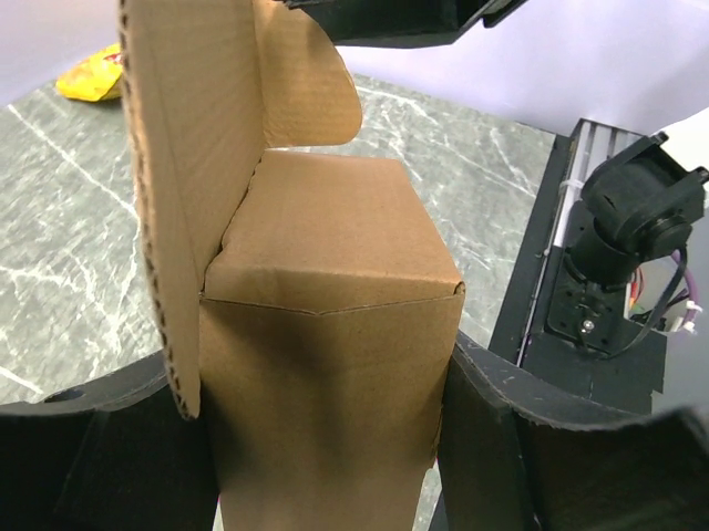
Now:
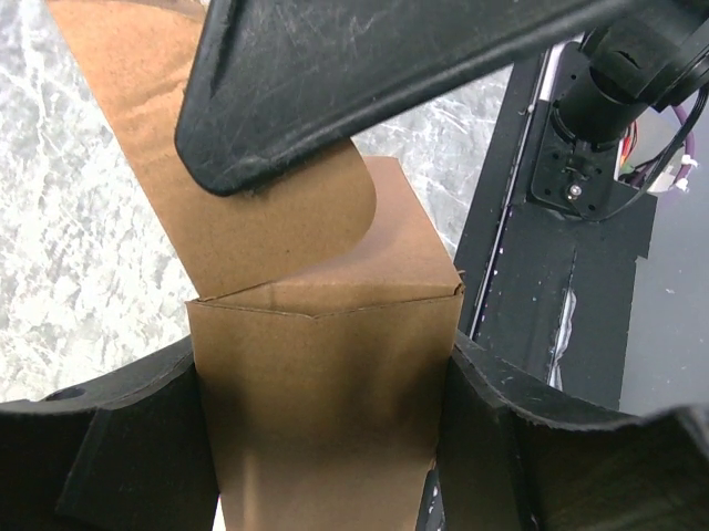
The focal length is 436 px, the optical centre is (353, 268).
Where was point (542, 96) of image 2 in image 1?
[555, 243]
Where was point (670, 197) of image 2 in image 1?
[679, 337]
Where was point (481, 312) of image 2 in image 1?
hidden
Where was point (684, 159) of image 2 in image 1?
[688, 305]
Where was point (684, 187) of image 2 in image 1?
[691, 329]
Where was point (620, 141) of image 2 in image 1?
[628, 284]
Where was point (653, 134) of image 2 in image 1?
[659, 281]
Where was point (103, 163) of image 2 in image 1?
hidden
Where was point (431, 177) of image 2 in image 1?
hidden
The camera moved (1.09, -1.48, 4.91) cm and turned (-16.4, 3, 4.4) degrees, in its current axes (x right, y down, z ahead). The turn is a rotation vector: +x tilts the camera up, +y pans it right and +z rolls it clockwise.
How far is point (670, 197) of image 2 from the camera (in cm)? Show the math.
In image 1: (679, 337)
Lens distortion: small
With the camera's turn undone = (679, 337) rotated by (16.4, -3, -4.4) degrees = (645, 188)
Shift in x = 645 - 670 = -25 px
Pixels from centre = 645 - 353 = 292 px
Depth = (focal length × move right - pixels from centre × move ahead) / shift = (436 × 1.09 - 292 × 4.91) / (-25) = (475.24 - 1433.72) / (-25) = -958.48 / (-25) = 38.3 cm
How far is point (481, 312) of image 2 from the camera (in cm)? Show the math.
In image 1: hidden, so can't triangulate
Depth by eye ≈ 34.6 cm
